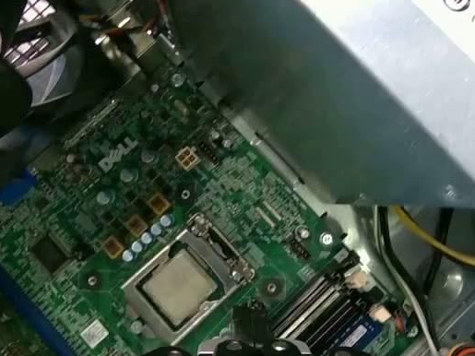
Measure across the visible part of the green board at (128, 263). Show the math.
True size ≈ 15.8 cm
Endpoints: (59, 330), (250, 146)
Apparent size = √((250 − 59)² + (330 − 146)²) = 265 px
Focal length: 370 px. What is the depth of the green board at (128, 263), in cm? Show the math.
Distance from the camera = focal length × true size ÷ apparent size = 370 × 15.8 ÷ 265 = 22.1 cm
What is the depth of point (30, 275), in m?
0.216
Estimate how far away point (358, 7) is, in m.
0.082
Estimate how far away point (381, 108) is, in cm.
8.9
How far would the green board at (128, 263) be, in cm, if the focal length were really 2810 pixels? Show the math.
Distance from the camera = focal length × true size ÷ apparent size = 2810 × 15.8 ÷ 265 = 167.5 cm
